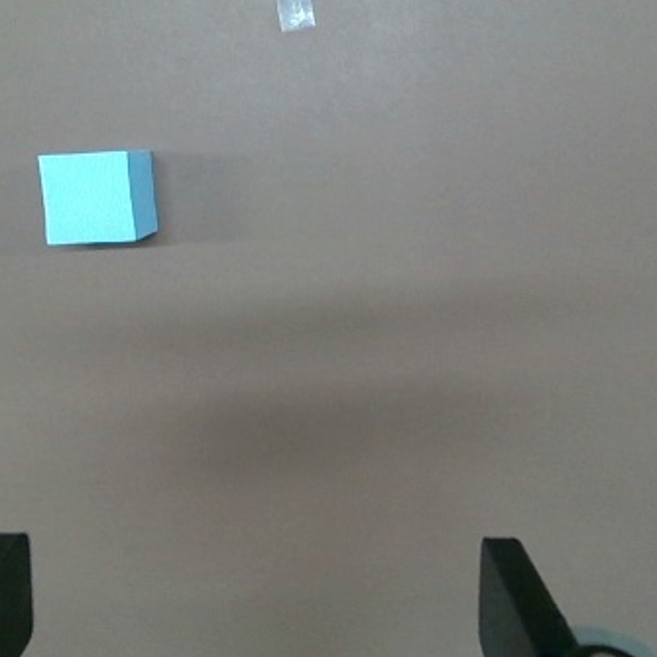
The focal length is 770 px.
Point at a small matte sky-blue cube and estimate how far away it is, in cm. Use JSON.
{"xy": [97, 195], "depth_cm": 50.3}
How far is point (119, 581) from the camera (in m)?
0.61
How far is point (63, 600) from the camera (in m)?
0.61
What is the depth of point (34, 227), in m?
0.56
